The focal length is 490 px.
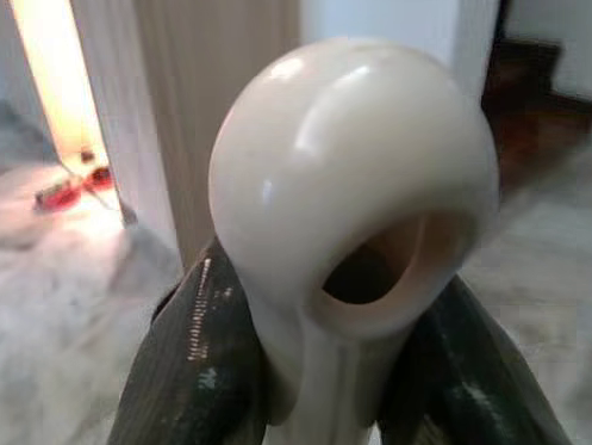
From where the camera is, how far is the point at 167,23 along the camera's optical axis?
40.32 inches

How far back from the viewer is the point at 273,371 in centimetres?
6.6

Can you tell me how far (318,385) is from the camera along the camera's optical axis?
6.5 centimetres

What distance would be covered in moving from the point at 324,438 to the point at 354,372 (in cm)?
2.0

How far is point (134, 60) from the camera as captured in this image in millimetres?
1067

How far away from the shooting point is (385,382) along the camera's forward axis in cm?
7.2

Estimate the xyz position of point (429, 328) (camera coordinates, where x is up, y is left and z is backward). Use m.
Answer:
(-0.015, -0.019, -0.070)

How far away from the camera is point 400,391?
0.074 meters

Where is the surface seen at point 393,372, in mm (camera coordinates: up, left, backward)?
(-23, -15, -76)

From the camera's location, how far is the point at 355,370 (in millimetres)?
63

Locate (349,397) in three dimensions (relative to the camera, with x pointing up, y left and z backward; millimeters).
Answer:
(-24, -7, -68)

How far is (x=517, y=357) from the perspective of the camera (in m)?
0.071

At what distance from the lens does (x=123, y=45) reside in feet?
3.550
